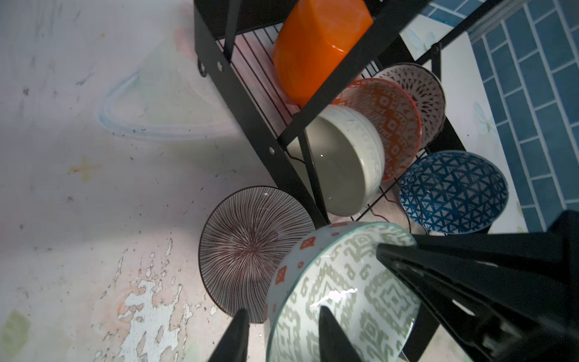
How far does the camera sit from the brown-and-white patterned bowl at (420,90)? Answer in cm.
25.3cm.

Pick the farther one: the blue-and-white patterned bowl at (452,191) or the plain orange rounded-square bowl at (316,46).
The blue-and-white patterned bowl.

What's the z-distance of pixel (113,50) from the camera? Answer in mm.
234mm.

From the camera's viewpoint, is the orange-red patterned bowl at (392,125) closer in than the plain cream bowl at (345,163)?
No.

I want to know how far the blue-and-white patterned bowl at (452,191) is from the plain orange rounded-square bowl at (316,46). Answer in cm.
23.8cm.

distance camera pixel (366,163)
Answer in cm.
17.2cm.

